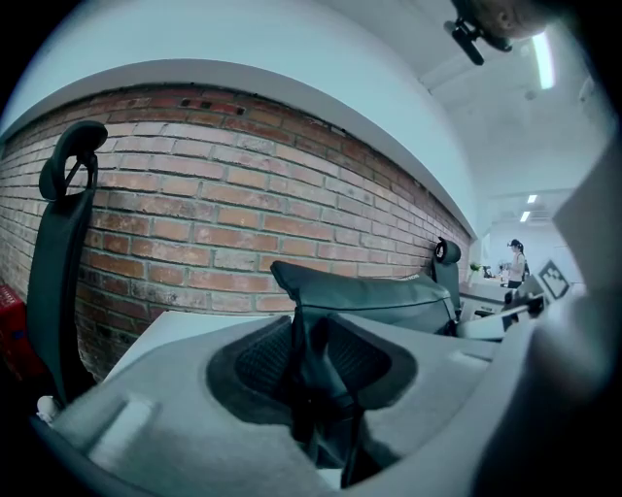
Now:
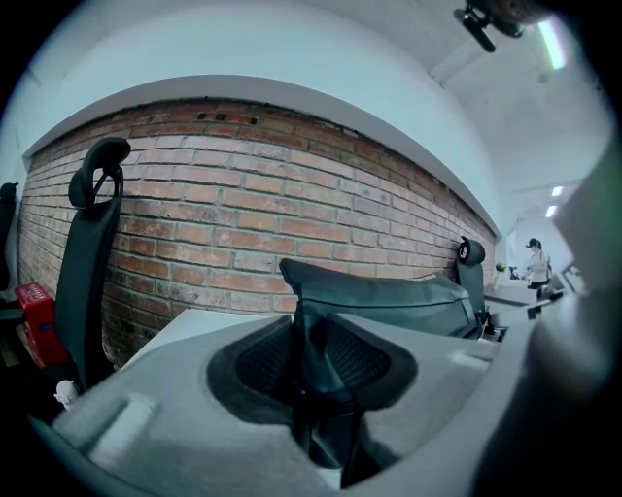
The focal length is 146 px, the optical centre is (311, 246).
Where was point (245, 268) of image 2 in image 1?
[226, 267]
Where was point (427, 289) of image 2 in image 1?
[412, 289]
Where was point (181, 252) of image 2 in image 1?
[157, 250]
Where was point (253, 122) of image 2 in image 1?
[239, 113]
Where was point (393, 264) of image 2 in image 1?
[373, 262]
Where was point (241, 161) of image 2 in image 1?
[224, 153]
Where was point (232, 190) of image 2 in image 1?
[213, 183]
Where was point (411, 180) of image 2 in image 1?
[394, 181]
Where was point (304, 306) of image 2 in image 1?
[304, 311]
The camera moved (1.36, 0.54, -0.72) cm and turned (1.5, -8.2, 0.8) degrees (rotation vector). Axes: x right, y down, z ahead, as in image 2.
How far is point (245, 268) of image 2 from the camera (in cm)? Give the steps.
Same point in image 1: (226, 267)
Lens distortion: too large to triangulate
Depth ≈ 39.0 cm
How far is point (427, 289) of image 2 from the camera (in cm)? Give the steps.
Same point in image 1: (412, 289)
Lens distortion: too large to triangulate
Depth ≈ 16.5 cm
